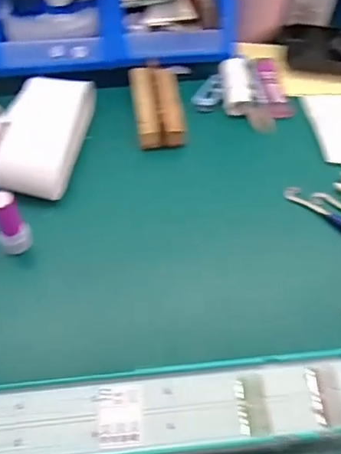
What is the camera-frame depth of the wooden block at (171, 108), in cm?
50.5
